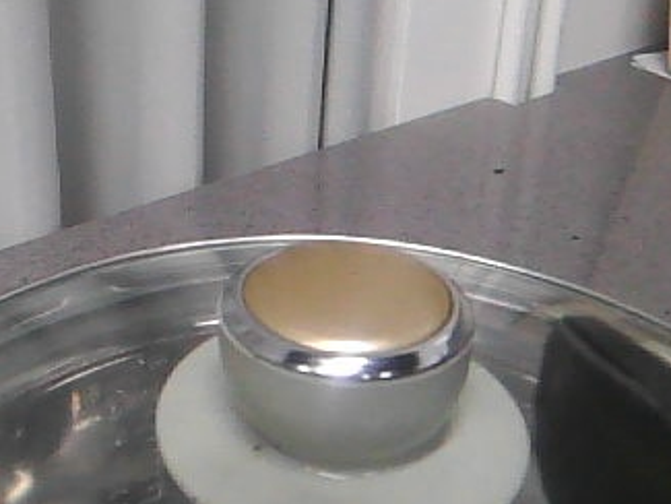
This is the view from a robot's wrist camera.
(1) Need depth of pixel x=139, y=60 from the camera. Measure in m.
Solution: The range from the camera to pixel x=139, y=60 is 0.642m.
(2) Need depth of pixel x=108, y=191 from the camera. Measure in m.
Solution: The range from the camera to pixel x=108, y=191 is 0.685m.
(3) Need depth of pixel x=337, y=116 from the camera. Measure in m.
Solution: The range from the camera to pixel x=337, y=116 is 0.771m.
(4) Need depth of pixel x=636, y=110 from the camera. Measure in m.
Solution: The range from the camera to pixel x=636, y=110 is 0.867m.
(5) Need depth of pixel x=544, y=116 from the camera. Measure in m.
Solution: The range from the camera to pixel x=544, y=116 is 0.837m.
